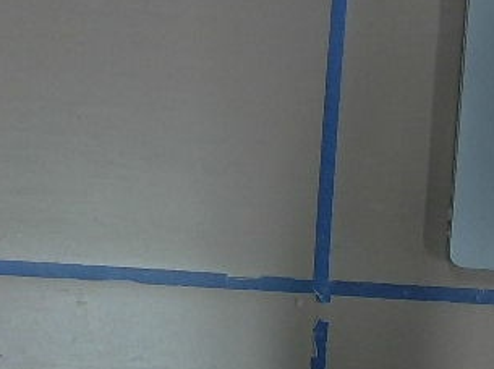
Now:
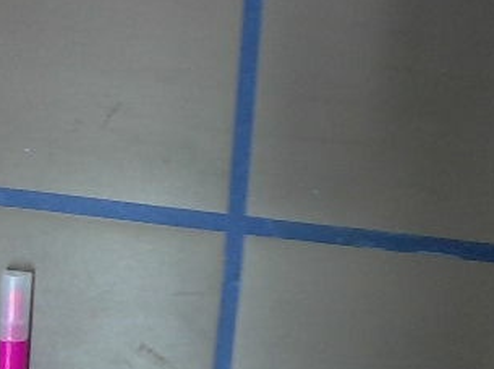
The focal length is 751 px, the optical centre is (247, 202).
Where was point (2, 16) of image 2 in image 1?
out of view
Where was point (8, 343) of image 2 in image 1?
out of view
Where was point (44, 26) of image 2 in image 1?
out of view
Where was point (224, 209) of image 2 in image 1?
out of view
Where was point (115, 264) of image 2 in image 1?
out of view
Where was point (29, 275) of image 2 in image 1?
out of view
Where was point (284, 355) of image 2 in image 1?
out of view
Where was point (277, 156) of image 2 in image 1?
out of view
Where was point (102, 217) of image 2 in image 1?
out of view
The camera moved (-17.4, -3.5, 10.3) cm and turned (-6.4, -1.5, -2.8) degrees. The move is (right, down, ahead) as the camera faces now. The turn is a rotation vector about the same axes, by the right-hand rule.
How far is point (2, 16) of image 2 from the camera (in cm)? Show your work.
In image 1: out of view, so can't triangulate
Depth ~ 38.9 cm
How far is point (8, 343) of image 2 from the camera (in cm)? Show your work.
In image 1: out of view, so can't triangulate
Depth ~ 39.7 cm
